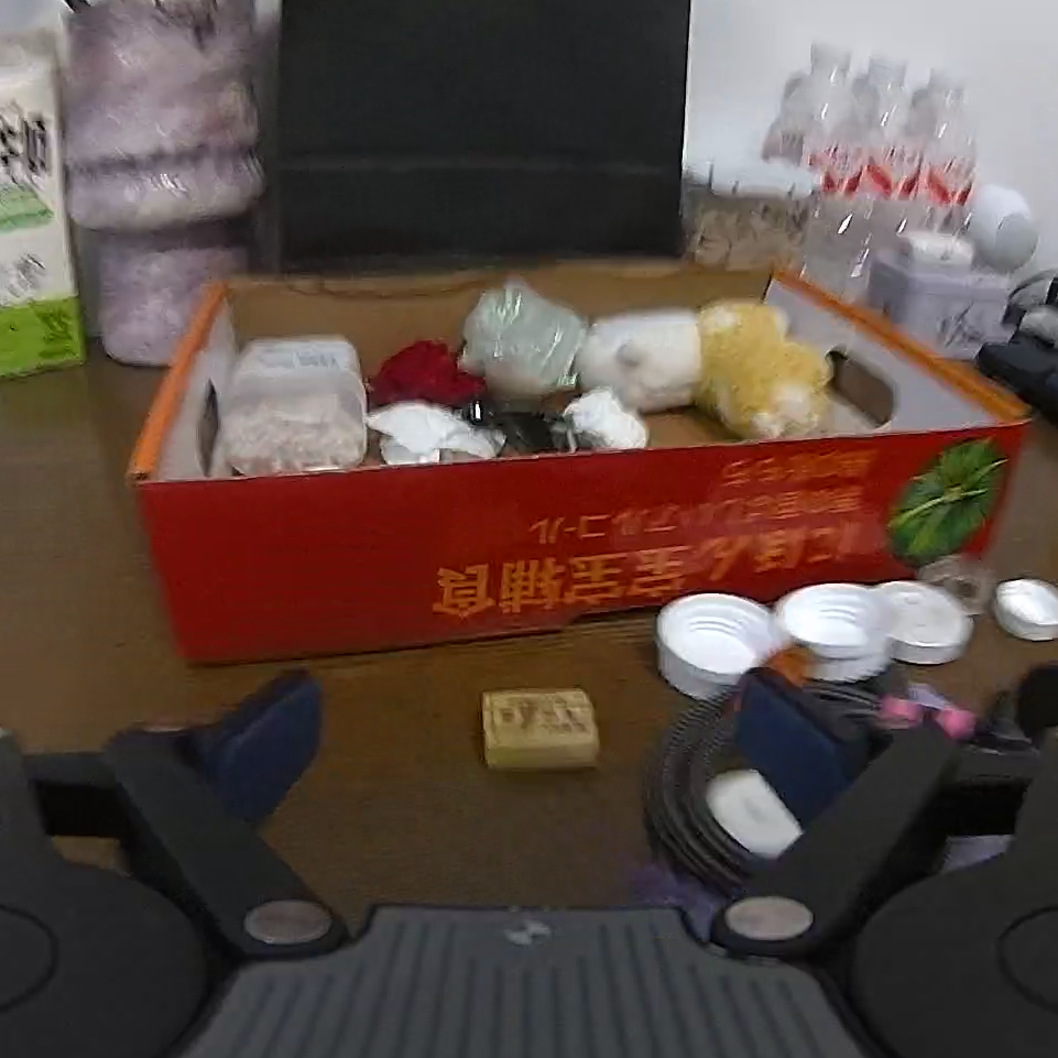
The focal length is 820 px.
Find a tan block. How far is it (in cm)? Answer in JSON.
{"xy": [542, 730], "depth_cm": 22.5}
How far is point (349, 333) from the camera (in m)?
0.431
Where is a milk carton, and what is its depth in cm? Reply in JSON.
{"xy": [15, 205], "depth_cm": 43.7}
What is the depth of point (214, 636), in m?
0.245
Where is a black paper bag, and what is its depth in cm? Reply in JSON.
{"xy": [483, 62], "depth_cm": 44.9}
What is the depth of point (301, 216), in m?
0.471
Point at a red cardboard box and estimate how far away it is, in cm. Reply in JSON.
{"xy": [538, 546], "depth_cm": 25.4}
